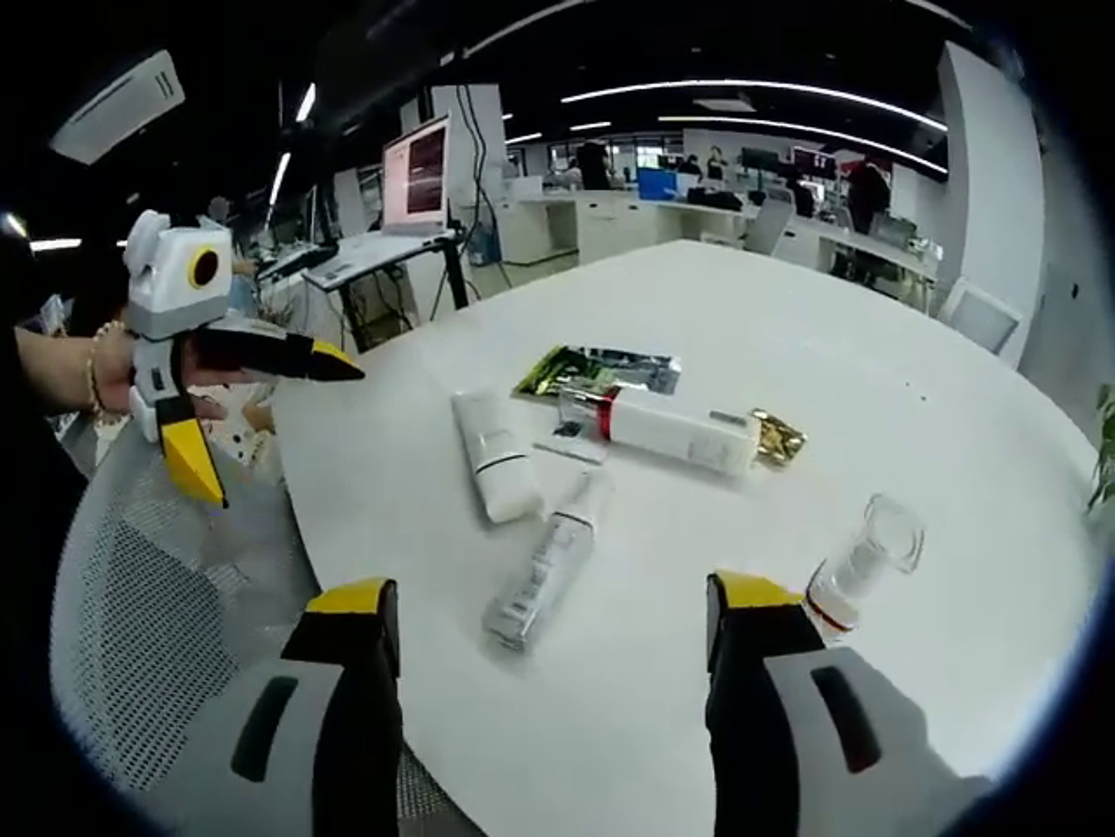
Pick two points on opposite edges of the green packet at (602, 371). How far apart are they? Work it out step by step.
Actual size ≈ 16.9 cm
Edges: (530, 371), (680, 371)
Size in the image = 680 - 530 = 150 px
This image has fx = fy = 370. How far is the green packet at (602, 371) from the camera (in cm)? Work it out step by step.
Depth = focal length · actual size / size in the image = 370 · 16.9 / 150 = 41.7 cm
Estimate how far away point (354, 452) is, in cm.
33.4
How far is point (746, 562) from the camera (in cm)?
20.3
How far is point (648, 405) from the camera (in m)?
0.283
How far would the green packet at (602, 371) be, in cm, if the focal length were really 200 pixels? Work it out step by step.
Depth = focal length · actual size / size in the image = 200 · 16.9 / 150 = 22.5 cm
